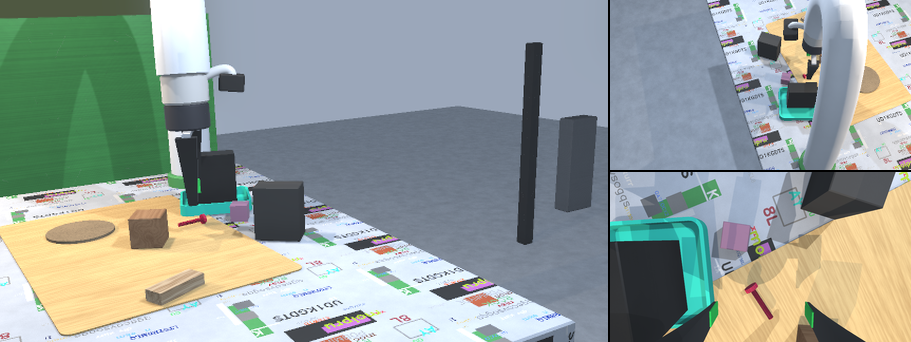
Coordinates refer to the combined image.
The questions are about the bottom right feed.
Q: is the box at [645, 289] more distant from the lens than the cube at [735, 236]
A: nope
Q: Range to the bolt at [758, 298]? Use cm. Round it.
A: 19 cm
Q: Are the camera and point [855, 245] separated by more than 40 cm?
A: nope
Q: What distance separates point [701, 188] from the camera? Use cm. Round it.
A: 18 cm
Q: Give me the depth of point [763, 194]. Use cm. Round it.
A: 19 cm
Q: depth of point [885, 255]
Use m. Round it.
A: 0.20 m
